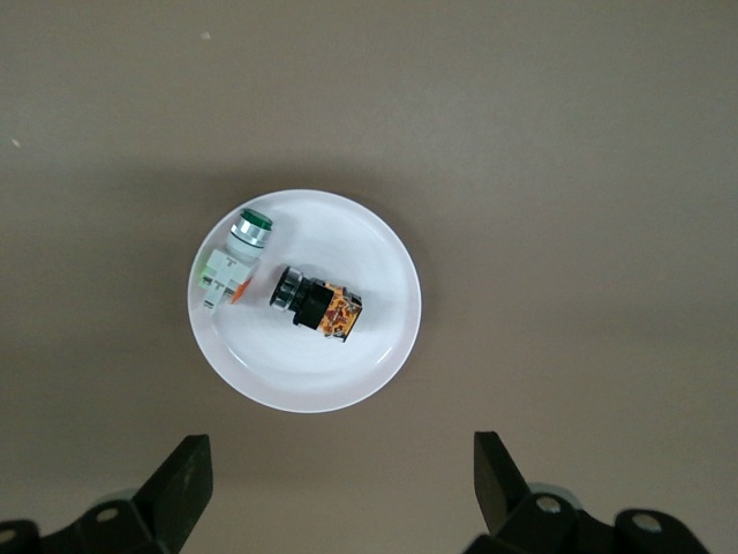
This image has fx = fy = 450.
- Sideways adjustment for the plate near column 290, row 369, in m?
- 0.057m left or so.
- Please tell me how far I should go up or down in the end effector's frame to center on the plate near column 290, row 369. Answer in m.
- For the arm to point straight at the plate near column 290, row 369, its up/down shift in the gripper frame is 0.044m down.
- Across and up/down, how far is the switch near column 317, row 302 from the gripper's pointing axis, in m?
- It's 0.028m left and 0.021m up in the gripper's frame.
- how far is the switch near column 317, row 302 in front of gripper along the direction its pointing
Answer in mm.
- I'd say 177mm.
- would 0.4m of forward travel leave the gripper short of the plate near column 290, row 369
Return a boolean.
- False
